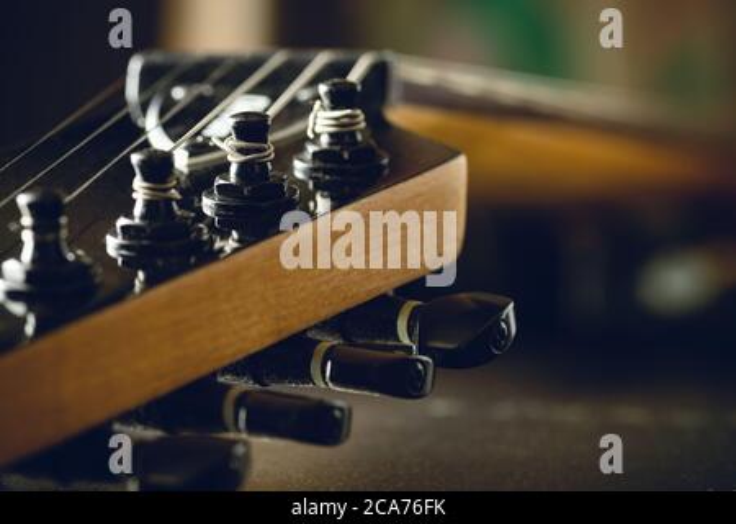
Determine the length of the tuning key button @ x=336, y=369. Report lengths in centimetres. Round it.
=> 4 cm
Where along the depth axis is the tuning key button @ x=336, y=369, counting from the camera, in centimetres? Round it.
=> 35 cm
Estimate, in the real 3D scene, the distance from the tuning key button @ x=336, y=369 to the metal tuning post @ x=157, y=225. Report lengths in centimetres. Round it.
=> 4 cm
